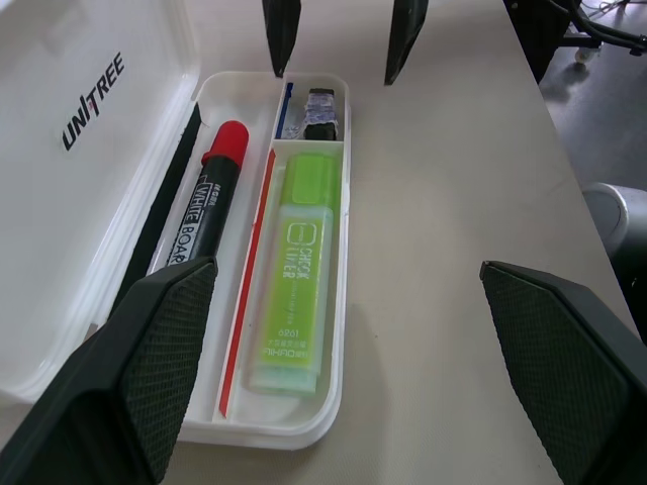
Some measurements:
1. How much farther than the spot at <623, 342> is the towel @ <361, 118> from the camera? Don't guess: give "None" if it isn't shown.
None
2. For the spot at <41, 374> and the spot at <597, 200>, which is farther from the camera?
the spot at <597, 200>
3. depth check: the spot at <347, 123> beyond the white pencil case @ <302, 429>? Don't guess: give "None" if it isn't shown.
yes
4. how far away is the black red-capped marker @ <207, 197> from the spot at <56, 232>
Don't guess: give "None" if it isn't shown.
63 millimetres
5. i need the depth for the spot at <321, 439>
132 millimetres
